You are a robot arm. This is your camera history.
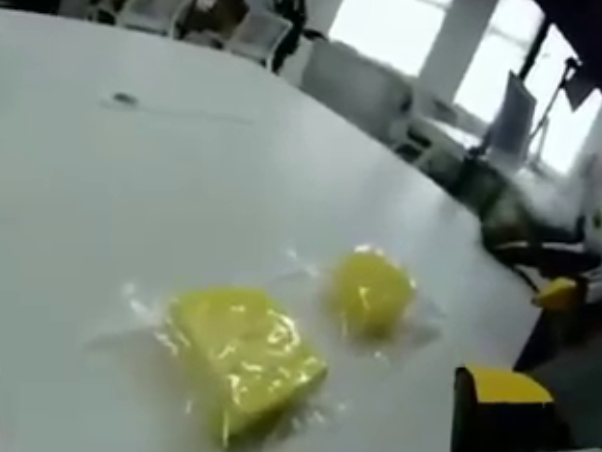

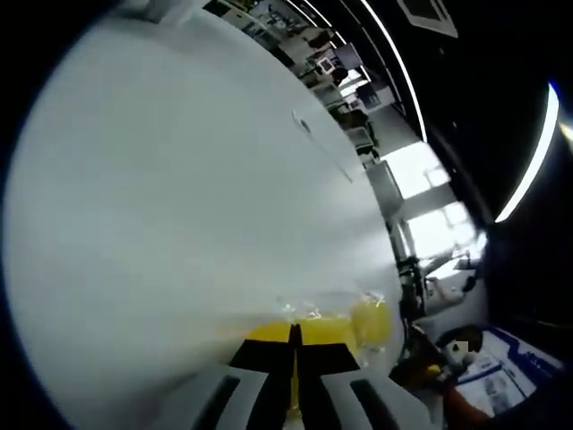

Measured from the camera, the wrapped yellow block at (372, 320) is 0.23 m away.
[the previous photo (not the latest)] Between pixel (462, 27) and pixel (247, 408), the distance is 5.29 m.
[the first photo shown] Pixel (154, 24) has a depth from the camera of 2.38 m.
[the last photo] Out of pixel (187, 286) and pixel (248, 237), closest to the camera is pixel (187, 286).
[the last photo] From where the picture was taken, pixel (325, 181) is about 0.36 m away.
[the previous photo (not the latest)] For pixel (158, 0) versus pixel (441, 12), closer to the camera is pixel (158, 0).
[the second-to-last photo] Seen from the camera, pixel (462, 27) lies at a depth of 4.37 m.
